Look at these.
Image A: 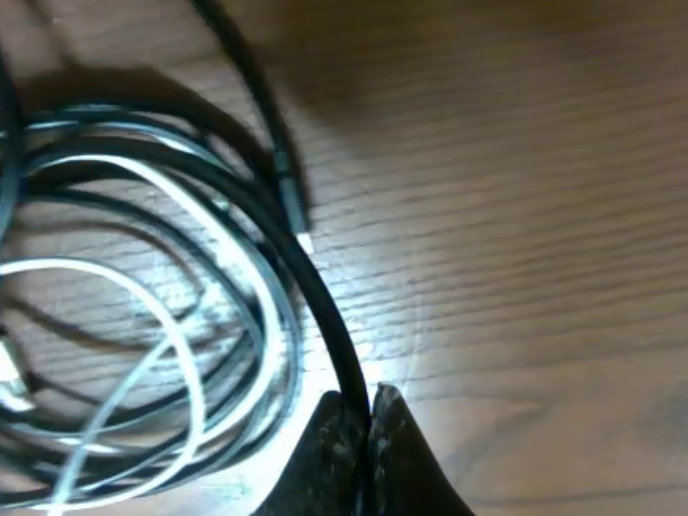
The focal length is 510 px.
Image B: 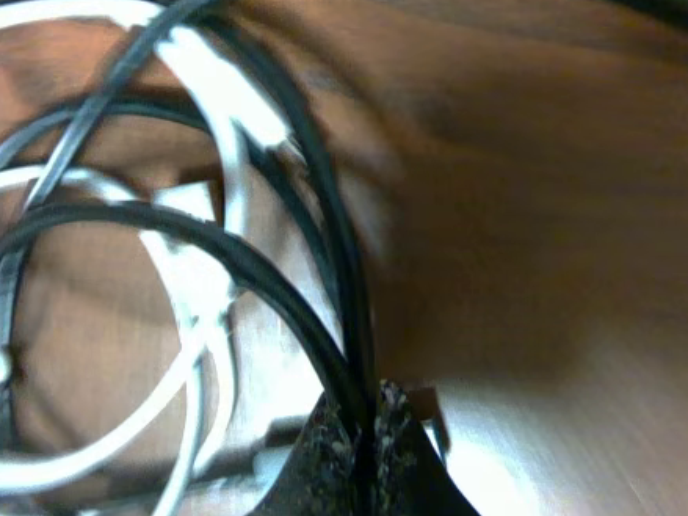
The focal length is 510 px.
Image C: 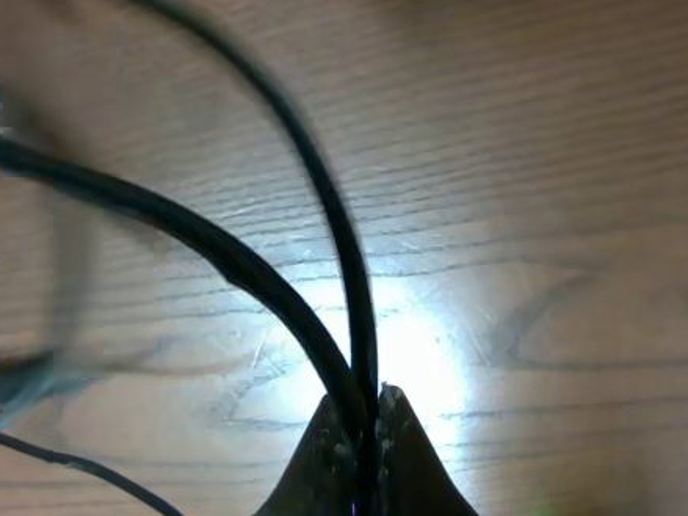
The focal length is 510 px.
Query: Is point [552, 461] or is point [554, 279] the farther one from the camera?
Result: point [552, 461]
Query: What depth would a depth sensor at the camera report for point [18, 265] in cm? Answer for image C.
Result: 23.0 cm
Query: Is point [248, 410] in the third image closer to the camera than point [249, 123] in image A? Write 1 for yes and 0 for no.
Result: 0
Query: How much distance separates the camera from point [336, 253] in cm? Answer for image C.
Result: 21.9 cm
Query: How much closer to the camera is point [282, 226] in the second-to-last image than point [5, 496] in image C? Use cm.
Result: 18.0 cm
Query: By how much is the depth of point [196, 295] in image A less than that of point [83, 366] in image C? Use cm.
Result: 8.4 cm
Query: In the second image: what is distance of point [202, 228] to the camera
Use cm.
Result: 10.3 cm
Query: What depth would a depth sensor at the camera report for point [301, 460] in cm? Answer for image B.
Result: 7.1 cm
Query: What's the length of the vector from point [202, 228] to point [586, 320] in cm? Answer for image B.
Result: 7.6 cm
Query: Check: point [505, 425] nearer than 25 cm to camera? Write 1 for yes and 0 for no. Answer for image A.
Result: 1
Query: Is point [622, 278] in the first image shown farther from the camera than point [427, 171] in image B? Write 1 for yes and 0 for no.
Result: 1
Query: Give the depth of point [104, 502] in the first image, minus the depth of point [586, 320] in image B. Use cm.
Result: 9.2 cm
